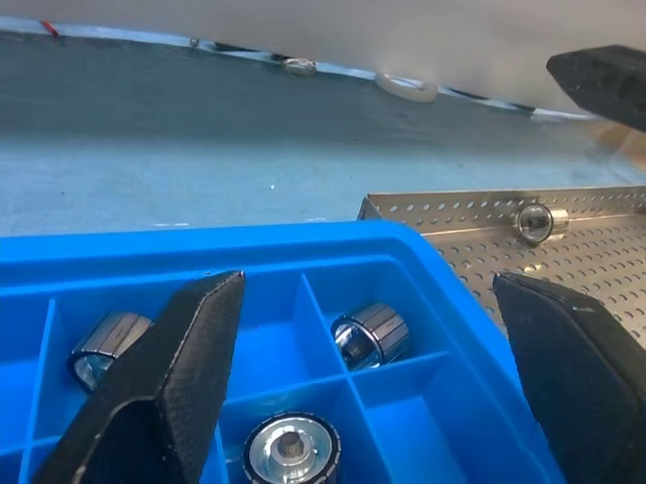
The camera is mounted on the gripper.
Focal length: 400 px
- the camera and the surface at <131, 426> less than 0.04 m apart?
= Nope
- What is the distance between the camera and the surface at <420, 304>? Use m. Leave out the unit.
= 0.194
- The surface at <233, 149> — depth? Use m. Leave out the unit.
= 0.340
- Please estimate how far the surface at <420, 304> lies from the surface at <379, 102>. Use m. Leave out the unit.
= 0.388
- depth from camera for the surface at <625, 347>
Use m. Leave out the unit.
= 0.067
